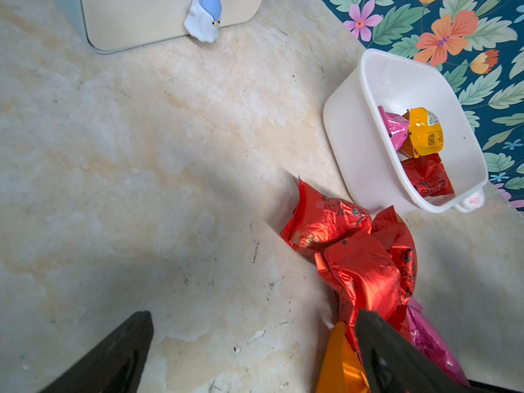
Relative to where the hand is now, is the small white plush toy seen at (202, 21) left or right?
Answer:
left
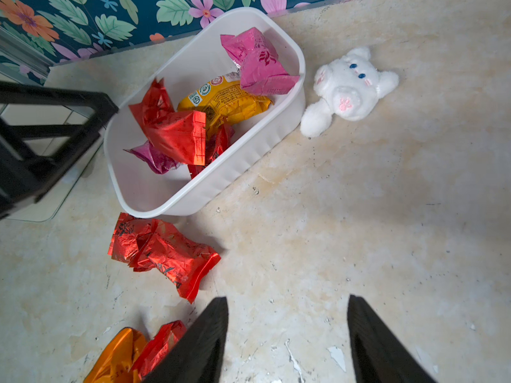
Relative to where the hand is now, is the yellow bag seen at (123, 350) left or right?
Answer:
left
